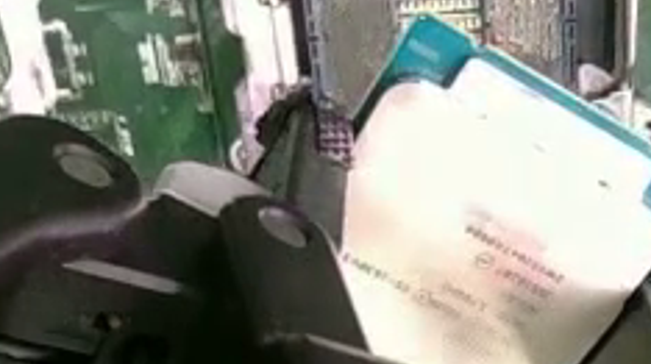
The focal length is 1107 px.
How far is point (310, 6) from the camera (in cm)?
23.9
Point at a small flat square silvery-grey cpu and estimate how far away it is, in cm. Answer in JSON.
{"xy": [510, 251], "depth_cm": 15.1}
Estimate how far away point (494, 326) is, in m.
0.158
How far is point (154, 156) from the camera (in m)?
0.264
